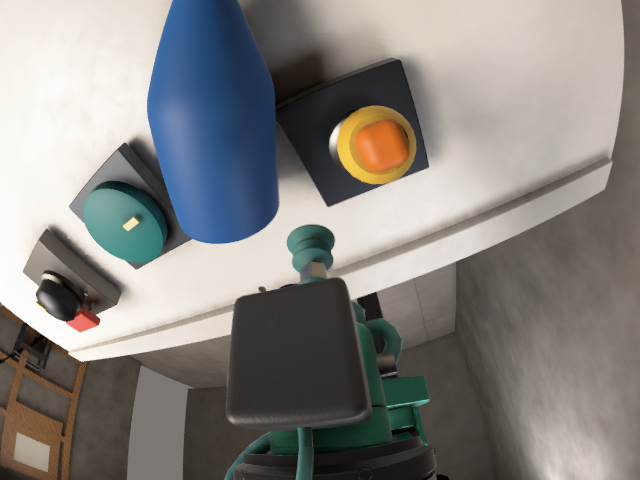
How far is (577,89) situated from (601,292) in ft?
1.741

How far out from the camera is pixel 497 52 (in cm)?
15.4

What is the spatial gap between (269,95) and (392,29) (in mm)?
112

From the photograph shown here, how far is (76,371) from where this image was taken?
6.643 ft

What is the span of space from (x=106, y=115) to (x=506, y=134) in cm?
39.0

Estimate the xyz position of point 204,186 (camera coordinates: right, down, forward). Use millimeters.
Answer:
(-67, -31, 141)

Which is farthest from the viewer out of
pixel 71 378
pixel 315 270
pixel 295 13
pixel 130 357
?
pixel 130 357

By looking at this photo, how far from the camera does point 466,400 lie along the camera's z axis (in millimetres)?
2383

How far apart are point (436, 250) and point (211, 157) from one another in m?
0.275

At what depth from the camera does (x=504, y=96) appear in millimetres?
184

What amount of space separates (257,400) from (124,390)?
169.44 inches

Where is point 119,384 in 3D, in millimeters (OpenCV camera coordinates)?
(-2826, 2037, 2559)

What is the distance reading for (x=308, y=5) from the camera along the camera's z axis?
0.439 feet

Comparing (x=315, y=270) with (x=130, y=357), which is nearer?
(x=315, y=270)

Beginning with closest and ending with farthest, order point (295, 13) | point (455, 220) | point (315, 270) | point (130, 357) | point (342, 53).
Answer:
point (315, 270), point (295, 13), point (342, 53), point (455, 220), point (130, 357)

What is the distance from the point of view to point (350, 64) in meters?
0.169

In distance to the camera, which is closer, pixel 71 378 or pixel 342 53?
pixel 342 53

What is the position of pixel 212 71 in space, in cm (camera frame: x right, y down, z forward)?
(-5.3, -8.3, 10.5)

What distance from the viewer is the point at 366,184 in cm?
22.2

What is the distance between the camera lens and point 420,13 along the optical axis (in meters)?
0.138

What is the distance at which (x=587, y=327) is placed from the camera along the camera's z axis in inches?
17.03

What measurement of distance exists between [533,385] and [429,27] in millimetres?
1446

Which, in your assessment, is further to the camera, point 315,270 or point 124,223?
point 124,223
